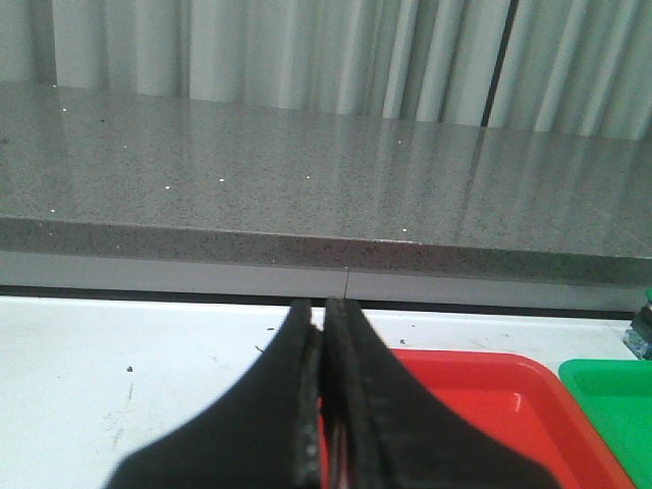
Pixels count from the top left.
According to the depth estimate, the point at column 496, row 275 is six hundred one millimetres from the camera.
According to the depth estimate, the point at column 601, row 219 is seven hundred sixteen millimetres from the camera.
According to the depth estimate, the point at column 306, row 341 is ninety-nine millimetres from the camera.
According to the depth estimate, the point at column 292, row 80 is one thousand fifty millimetres from the camera.
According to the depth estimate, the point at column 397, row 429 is sixty-eight millimetres from the camera.
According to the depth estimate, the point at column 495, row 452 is sixty-three millimetres from the camera.
